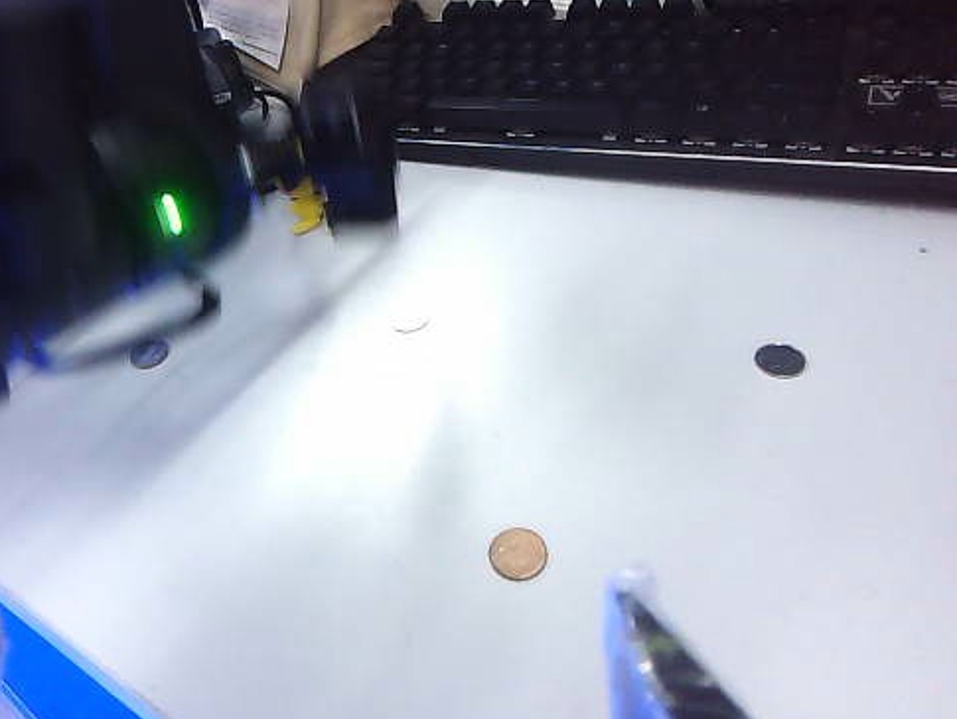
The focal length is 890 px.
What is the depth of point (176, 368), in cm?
43.3
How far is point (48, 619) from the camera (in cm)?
33.6
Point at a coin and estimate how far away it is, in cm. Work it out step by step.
Pixel: (515, 554)
Opposite edges: (488, 554), (549, 554)
Size in pixels = 549 - 488 = 61 px
True size ≈ 2.1 cm
Distance from the camera = focal length * true size / size in pixels = 890 * 2.1 / 61 = 30.6 cm
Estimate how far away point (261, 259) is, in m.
0.49
